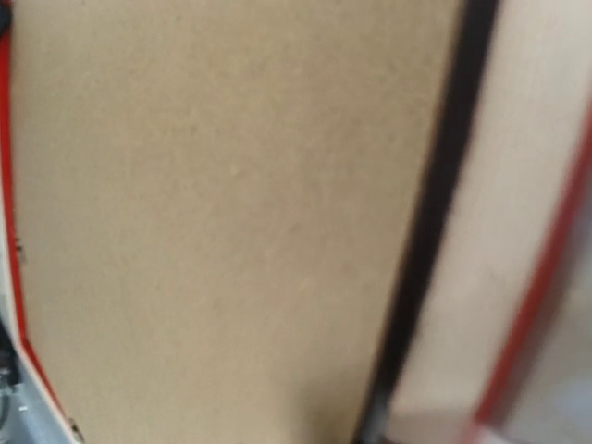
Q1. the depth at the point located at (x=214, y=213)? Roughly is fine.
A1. 13 cm

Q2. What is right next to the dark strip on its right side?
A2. A pale band

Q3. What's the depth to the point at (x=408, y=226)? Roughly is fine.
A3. 10 cm

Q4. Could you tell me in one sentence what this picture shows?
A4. It is a blurry close-up of a flat tan panel, with a dark strip and a pale band along its right side and red edging on both sides of the view.

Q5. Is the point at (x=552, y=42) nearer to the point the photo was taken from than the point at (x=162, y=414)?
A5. yes

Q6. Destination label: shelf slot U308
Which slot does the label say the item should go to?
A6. Slot U308

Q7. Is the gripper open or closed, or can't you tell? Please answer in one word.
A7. Unclear

